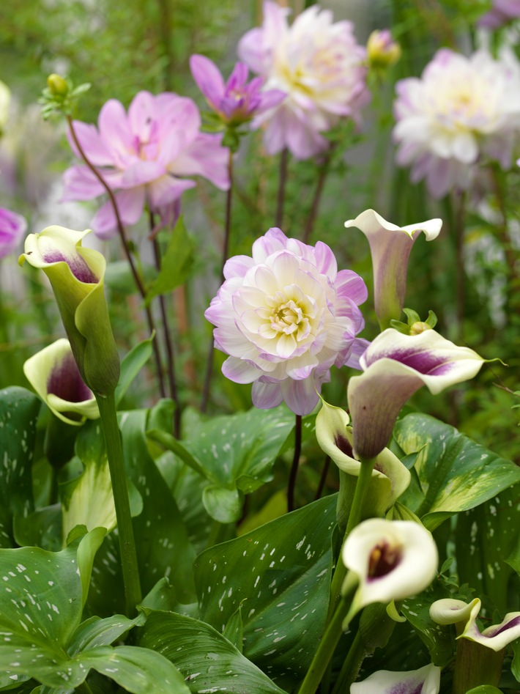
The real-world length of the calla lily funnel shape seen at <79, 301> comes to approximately 9.3 cm.
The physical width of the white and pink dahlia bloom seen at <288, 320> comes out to 9.2 cm.
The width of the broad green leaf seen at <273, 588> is 9.2 cm.
